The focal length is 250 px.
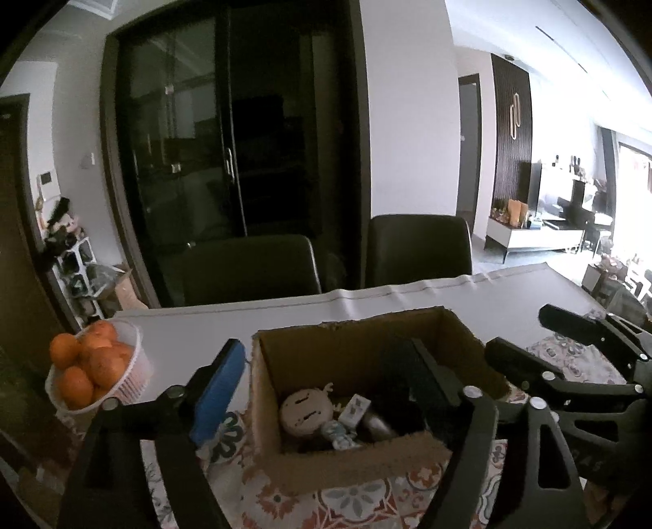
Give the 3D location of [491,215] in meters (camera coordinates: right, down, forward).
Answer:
(1.848, -0.681, 2.252)

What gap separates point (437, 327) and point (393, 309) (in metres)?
0.23

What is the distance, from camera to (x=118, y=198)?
1.08 meters

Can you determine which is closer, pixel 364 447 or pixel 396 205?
pixel 364 447

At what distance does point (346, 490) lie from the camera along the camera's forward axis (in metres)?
0.22

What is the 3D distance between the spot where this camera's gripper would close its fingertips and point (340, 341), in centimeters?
15.4

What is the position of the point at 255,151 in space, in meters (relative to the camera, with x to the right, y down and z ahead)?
(-0.382, -0.706, 1.256)

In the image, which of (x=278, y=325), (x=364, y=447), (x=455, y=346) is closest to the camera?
(x=364, y=447)

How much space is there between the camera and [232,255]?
0.61m

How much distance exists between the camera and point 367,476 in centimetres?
20.0

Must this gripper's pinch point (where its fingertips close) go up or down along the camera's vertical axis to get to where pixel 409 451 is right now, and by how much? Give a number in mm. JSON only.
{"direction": "down", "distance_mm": 114}

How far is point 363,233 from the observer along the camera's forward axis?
1399 mm

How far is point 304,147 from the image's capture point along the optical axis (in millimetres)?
1345

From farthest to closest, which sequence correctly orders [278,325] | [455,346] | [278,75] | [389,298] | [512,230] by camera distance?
[512,230] > [278,75] > [389,298] > [278,325] > [455,346]

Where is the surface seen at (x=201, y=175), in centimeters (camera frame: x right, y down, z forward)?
(-69.1, -57.7, 122.5)

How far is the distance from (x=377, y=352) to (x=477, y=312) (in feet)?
1.11

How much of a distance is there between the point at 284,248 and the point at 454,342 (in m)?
0.46

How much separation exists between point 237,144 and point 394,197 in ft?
3.05

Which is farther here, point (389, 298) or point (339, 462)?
point (389, 298)

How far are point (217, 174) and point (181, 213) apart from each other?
0.33 metres

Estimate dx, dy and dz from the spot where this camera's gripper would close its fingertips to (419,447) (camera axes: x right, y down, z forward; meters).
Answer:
(0.083, 0.112, 0.037)

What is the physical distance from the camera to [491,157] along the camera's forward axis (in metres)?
2.04

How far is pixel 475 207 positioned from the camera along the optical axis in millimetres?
2536

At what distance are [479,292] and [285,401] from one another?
20.58 inches

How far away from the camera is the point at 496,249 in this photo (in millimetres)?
2280

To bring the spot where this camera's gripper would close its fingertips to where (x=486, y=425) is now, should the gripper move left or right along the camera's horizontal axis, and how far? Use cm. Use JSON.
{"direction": "right", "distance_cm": 5.0}
